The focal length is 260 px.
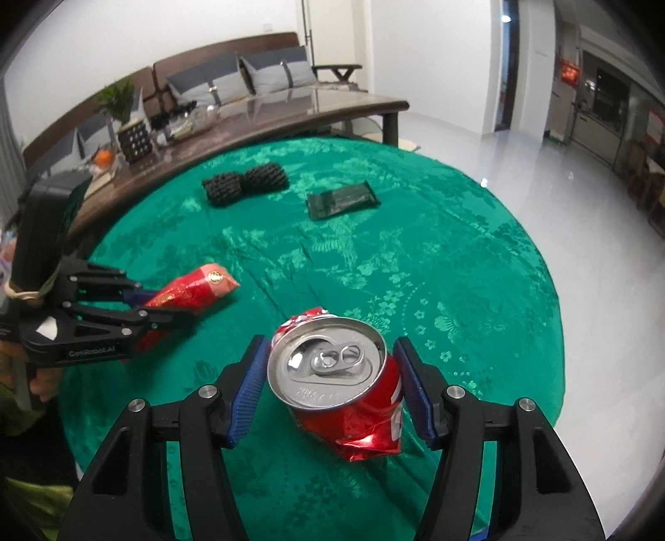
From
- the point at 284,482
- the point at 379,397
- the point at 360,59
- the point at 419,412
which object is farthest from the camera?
the point at 360,59

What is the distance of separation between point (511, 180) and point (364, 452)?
1.857 metres

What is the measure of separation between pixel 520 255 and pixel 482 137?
2437 mm

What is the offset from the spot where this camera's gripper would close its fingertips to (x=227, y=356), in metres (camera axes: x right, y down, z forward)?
(-0.080, 0.026, 0.052)

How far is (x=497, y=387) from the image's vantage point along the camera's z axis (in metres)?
0.144

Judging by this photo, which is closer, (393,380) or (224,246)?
(393,380)

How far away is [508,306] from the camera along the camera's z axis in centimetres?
19.0

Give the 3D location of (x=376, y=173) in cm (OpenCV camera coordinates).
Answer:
(7.2, -15.6, 36.8)

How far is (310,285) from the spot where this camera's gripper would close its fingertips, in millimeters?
100

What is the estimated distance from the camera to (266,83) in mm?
1570

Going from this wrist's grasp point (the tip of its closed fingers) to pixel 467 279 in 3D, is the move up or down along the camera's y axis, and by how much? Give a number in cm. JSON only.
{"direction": "up", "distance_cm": 3.3}

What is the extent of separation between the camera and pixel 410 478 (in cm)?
10.8

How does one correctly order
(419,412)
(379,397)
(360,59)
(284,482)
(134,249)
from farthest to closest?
(360,59) → (134,249) → (284,482) → (379,397) → (419,412)

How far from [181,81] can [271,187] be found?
1.852 metres

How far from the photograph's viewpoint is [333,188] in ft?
1.120

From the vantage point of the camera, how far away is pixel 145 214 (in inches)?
14.27

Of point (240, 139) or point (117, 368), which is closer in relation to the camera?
point (117, 368)

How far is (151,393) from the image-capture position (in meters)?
0.159

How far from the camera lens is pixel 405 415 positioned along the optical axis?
133 mm

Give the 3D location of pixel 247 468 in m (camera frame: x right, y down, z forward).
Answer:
(-0.052, 0.122, 0.124)

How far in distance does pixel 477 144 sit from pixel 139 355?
245.9cm

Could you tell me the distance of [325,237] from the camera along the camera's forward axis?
269 mm

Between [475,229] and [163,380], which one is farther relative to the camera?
[475,229]

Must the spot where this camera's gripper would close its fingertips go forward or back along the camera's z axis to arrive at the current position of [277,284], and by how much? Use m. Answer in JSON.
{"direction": "forward", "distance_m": 0.098}

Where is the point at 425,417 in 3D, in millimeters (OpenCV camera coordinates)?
(30, 44, 68)

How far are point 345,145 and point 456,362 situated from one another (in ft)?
1.471

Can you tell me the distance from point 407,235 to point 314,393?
0.210 m
